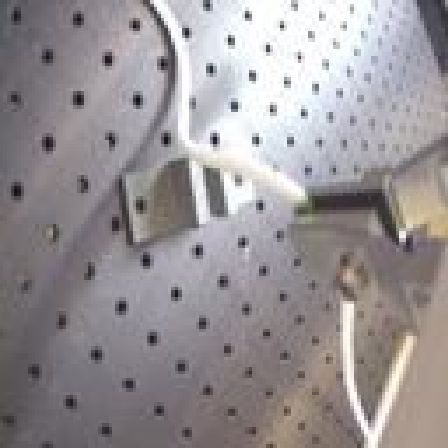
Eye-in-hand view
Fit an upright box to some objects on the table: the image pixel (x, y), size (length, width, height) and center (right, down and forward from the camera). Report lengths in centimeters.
1. metal bracket: [180, 194], [8.7, 3.0, 3.0], [-1.2, -1.5, 21.1] cm

